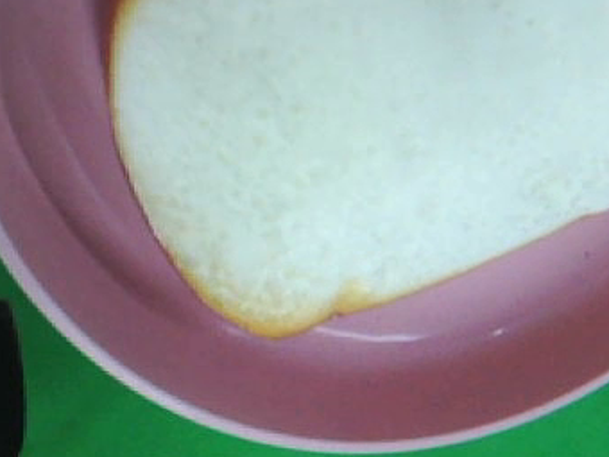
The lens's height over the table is 18.7 cm.
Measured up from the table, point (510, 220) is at 2.5 cm.
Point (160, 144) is 2.5 cm above the table.
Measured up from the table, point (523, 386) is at 2.6 cm.
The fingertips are 9.2 cm off the table.
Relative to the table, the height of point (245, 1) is 2.6 cm.
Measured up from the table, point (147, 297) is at 1.7 cm.
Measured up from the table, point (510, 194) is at 2.5 cm.
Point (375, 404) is 2.3 cm above the table.
